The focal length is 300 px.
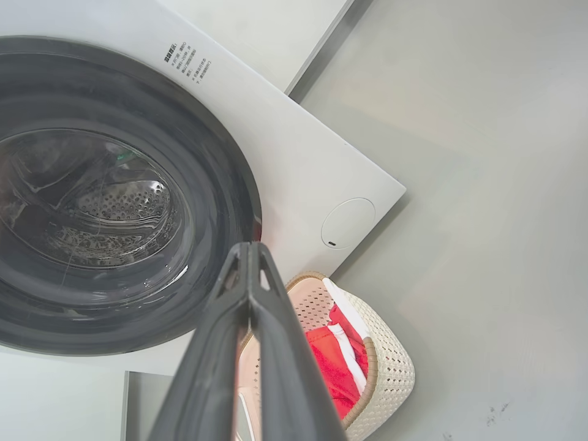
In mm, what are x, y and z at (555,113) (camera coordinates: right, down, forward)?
(338, -138, 421)

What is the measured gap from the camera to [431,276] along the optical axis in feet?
1.52

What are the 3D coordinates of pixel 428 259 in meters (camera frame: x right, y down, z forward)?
(0.204, 0.060, 0.479)

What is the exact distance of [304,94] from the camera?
3.660 feet

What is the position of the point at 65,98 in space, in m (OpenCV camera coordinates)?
(-0.248, -0.134, 0.311)

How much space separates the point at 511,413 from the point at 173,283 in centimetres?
47.3

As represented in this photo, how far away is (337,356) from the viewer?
1.538 feet

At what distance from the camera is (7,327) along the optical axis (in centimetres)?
40.4

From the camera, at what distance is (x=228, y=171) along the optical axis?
15.86 inches

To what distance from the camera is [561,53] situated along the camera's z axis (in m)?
0.45

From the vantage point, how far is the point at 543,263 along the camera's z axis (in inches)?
14.16

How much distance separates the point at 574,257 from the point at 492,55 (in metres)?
0.38

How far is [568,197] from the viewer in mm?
370

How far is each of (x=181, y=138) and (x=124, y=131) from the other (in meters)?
0.07

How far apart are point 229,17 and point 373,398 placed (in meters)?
0.97

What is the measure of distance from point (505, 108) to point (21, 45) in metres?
0.62

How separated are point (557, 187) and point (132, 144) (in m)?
0.52

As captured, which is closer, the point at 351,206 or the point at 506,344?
the point at 506,344

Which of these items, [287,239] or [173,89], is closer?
[173,89]

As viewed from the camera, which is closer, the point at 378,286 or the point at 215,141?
the point at 215,141

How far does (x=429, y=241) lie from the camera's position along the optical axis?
0.49 m
